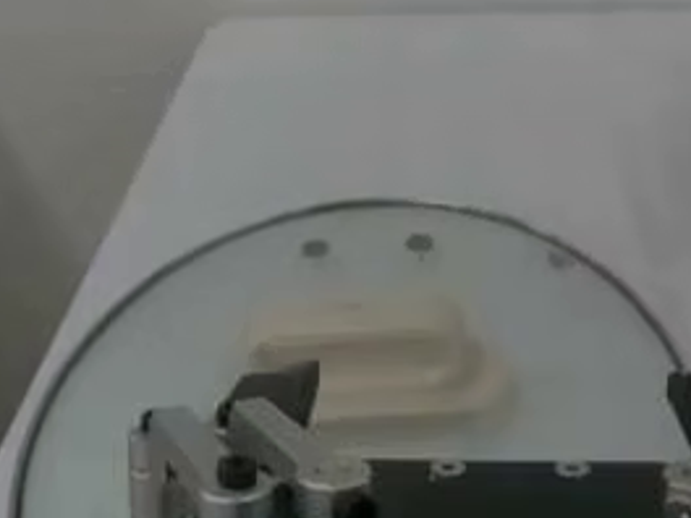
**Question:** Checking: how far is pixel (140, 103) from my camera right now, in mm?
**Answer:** Maybe 719mm.

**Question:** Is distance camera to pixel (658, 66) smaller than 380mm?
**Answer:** No

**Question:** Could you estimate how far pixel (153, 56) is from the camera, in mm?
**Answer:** Estimated at 689mm.

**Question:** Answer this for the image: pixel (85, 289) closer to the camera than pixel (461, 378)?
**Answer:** No

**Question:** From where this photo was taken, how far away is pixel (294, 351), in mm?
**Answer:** Maybe 349mm.

